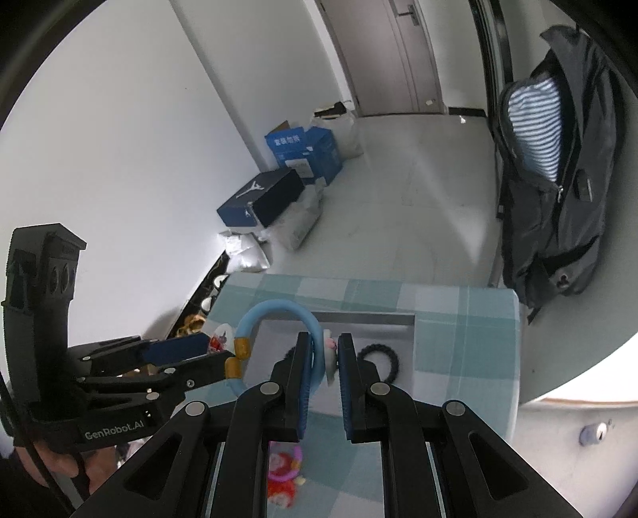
<question>I'm checking: the spot at [395, 128] further than 3000 mm from the camera?
1: No
2: Yes</question>
<answer>1</answer>
<question>Depth check: which is nearer the camera, the spot at [394, 105] or the spot at [429, 310]?
1: the spot at [429, 310]
2: the spot at [394, 105]</question>
<answer>1</answer>
<question>How far is the spot at [395, 128] away from the spot at [429, 310]?
1: 4115 mm
2: 1892 mm</question>
<answer>2</answer>
<question>How far into the scene is the spot at [243, 167], counting from the camera?
1: 714 mm
2: 448 mm
3: 282 mm
4: 1136 mm</question>
<answer>4</answer>
<question>In this picture, how far from the camera is the spot at [335, 328]?
1: 71 mm
2: 506 mm
3: 137 mm
4: 263 mm</question>
<answer>4</answer>
<question>Depth estimate for the spot at [284, 101], please.
1: 799 mm
2: 2044 mm
3: 1278 mm</question>
<answer>3</answer>
<question>Range to the spot at [503, 413]?
1: 262 mm
2: 167 mm</question>
<answer>2</answer>
